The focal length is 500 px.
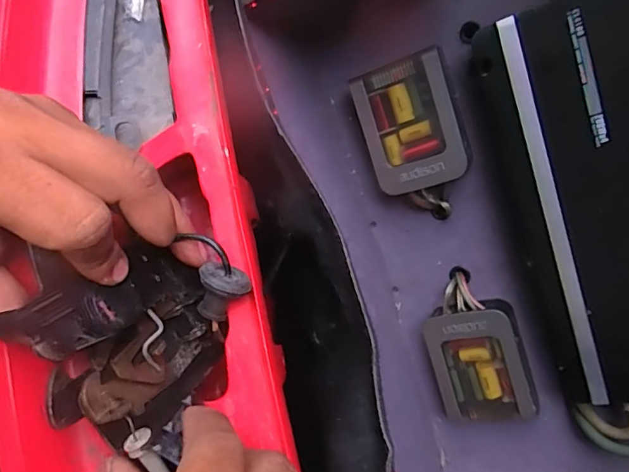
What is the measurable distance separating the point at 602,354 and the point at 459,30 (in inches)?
12.66

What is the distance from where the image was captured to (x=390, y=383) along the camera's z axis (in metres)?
0.528

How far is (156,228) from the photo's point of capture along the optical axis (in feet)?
0.730

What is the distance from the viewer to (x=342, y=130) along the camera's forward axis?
544 mm

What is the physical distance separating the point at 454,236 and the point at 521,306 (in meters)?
0.097

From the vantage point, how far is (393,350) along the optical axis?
1.779 ft

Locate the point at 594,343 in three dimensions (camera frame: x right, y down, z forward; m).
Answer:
(0.249, 0.096, 0.444)

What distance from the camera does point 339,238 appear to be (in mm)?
284

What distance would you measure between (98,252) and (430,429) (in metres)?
0.496

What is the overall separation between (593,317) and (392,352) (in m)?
0.197

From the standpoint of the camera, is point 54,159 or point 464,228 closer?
point 54,159

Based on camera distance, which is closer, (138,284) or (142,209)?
(142,209)

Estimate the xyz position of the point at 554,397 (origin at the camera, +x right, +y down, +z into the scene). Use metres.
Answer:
(0.251, 0.169, 0.524)

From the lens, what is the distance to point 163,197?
0.220 m

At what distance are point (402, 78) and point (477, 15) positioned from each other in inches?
3.39

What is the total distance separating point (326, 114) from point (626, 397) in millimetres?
392

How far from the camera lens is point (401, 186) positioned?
49.7cm

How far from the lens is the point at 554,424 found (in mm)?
529

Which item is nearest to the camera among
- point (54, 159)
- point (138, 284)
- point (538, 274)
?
point (54, 159)

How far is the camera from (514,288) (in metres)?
0.512

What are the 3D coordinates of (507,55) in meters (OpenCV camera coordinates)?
(0.161, -0.150, 0.416)

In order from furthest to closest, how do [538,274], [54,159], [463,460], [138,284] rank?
[463,460] → [538,274] → [138,284] → [54,159]

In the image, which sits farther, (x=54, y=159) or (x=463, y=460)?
(x=463, y=460)
